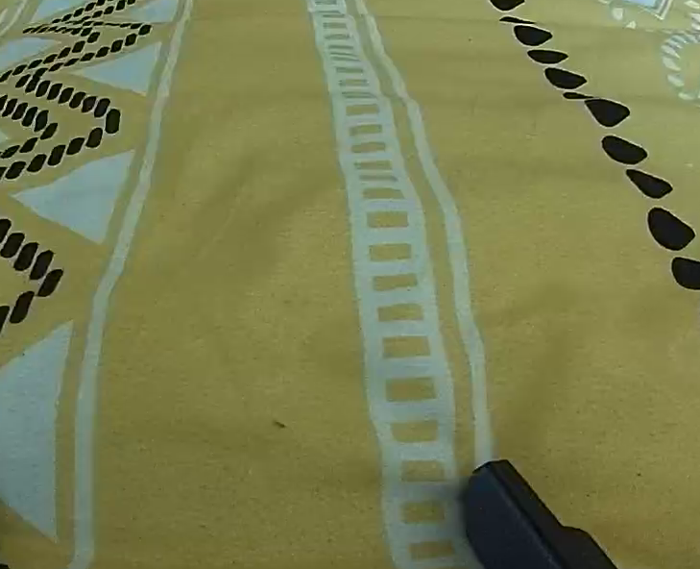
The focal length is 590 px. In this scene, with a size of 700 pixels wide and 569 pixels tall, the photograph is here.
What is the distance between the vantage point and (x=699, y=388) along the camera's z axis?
0.387 feet

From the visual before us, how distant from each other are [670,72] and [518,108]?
99 millimetres

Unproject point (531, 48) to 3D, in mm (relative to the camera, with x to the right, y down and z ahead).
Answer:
(82, -100, 233)

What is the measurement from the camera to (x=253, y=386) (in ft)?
0.362

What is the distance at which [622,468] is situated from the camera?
0.339ft

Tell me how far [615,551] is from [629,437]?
2.6 centimetres

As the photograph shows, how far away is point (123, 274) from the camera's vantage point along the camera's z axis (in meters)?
0.126

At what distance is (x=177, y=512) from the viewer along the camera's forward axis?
91 mm

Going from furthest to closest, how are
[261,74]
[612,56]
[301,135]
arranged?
[612,56]
[261,74]
[301,135]

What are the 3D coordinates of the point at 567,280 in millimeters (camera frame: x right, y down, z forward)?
(54, -1, 138)

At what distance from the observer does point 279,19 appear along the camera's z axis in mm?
236

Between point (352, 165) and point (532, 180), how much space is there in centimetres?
5.3

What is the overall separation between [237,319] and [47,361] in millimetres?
41

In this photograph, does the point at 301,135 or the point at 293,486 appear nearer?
the point at 293,486

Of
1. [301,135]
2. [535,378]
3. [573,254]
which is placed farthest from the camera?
[301,135]

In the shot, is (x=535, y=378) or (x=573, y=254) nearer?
(x=535, y=378)

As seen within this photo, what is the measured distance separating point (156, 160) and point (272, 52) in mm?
81

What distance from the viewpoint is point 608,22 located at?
258mm

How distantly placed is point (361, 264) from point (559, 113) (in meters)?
0.110

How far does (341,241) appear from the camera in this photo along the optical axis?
0.455 ft

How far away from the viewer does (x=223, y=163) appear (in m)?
0.159

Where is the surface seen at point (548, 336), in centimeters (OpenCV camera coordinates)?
(4.5, 1.1, 12.5)
